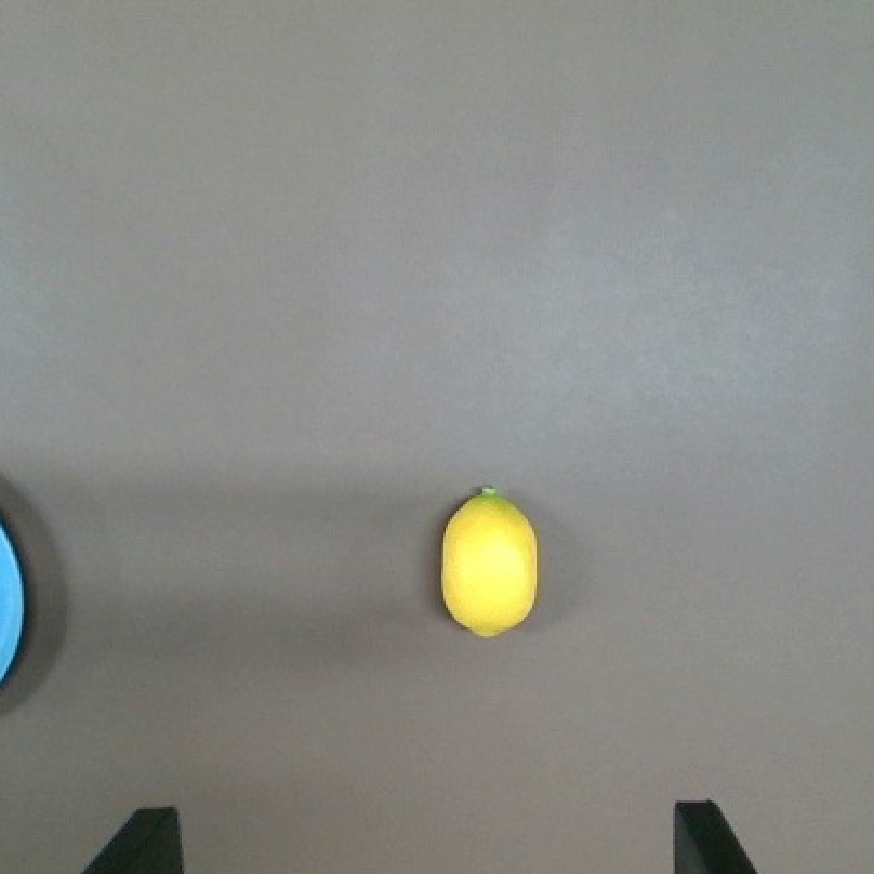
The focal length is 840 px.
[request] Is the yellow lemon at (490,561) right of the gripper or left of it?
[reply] Right
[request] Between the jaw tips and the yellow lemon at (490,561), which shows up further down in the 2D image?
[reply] The jaw tips
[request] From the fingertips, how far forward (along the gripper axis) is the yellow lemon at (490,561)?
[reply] 0.337 m
